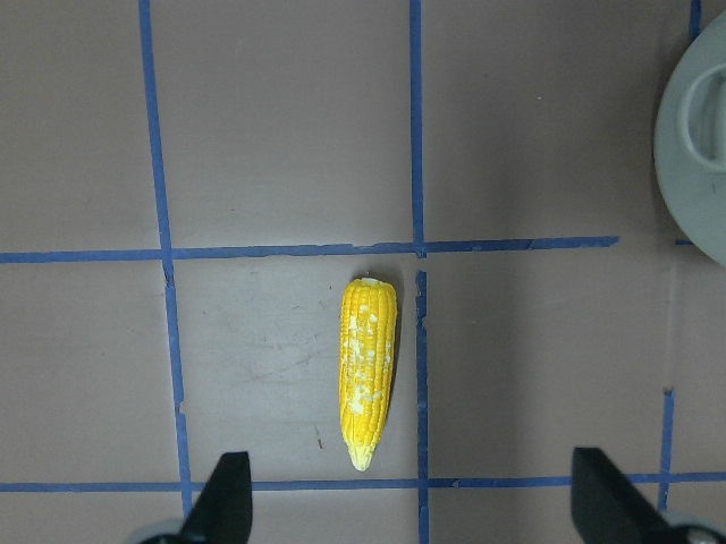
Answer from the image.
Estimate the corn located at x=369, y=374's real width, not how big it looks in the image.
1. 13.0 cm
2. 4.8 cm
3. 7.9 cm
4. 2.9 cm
2

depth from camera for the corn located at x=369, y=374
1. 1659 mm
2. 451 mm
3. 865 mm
2

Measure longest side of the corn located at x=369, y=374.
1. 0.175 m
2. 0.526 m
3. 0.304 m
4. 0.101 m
1

